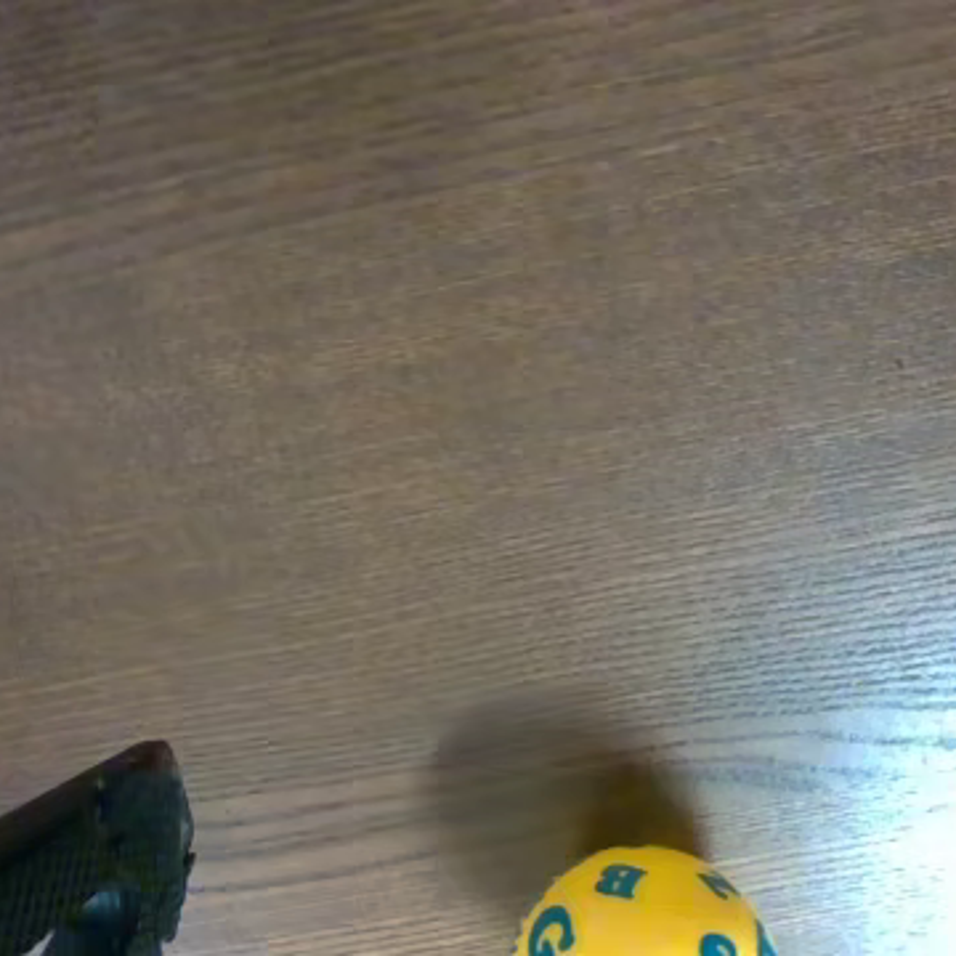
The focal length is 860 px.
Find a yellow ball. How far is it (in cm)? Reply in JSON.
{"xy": [641, 904], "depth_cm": 19.3}
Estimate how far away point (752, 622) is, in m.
0.225
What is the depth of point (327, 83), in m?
0.200
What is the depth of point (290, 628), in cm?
22.5
